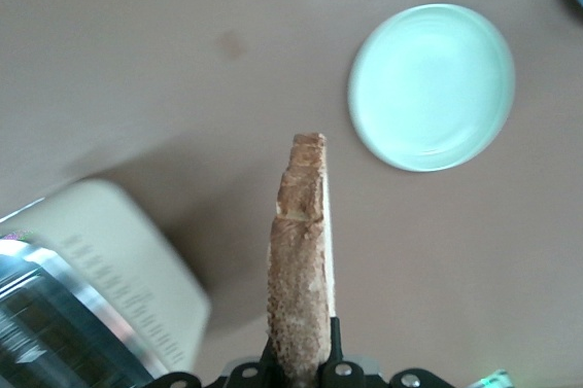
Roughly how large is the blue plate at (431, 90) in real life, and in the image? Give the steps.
True span ≈ 21.3 cm
Opposite edges: (348, 95), (513, 80)
Apparent span = sqrt((513 - 348)^2 + (95 - 80)^2) = 166 px
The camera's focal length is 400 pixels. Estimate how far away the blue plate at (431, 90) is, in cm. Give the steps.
Distance = focal length * true span / apparent span = 400 * 21.3 / 166 = 51.3 cm
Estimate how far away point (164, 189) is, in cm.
50.6
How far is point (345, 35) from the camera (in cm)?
47.8
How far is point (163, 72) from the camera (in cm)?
46.5
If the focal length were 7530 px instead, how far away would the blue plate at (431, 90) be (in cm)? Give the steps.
Distance = focal length * true span / apparent span = 7530 * 21.3 / 166 = 966.2 cm
